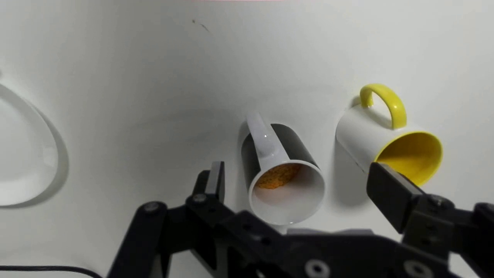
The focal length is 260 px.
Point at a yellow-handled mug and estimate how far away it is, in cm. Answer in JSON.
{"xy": [362, 135], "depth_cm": 31.6}
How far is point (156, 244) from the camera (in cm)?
8.7
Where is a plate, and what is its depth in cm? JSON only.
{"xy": [23, 154], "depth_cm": 34.0}
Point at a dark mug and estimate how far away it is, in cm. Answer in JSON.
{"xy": [296, 153], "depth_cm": 28.7}
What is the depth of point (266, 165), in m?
0.28
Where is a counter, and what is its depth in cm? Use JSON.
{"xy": [154, 77], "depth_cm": 31.6}
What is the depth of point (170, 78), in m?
0.32
